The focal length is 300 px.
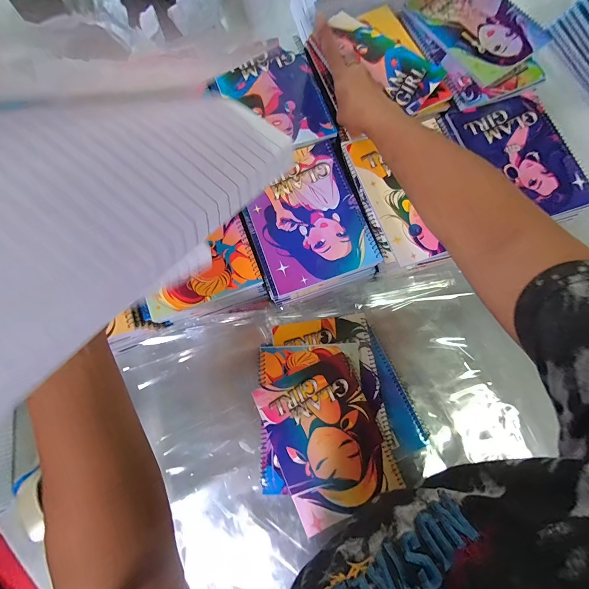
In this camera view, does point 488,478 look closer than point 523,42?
Yes

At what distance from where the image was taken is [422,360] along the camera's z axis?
472 millimetres

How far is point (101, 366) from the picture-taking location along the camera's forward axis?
0.20 metres

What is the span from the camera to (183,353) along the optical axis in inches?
17.65

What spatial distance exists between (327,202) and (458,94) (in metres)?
0.28

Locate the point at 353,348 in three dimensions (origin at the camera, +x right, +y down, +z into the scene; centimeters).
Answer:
(8.9, 8.1, 44.9)

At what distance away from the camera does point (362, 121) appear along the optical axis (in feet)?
1.18

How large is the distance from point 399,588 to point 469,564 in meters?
0.05

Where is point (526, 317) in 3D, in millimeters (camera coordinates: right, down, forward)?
(165, 17, 213)

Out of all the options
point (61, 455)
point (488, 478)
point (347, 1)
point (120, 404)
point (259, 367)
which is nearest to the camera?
point (61, 455)

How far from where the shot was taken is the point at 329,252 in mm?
401

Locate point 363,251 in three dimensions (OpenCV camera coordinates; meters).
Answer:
(0.092, -0.057, 0.401)

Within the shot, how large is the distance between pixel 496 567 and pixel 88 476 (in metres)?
0.27

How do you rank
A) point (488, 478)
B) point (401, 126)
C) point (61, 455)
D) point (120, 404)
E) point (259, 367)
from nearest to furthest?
point (61, 455), point (120, 404), point (488, 478), point (401, 126), point (259, 367)

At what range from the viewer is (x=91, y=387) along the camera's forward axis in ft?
0.65

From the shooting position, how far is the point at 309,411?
1.385 feet

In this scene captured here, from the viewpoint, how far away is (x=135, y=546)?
0.22 metres

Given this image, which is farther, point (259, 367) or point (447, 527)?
point (259, 367)

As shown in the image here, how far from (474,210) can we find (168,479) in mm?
498

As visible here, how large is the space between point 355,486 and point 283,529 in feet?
0.38

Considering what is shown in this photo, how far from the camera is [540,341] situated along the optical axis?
0.673ft

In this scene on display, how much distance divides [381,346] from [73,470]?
1.287 ft
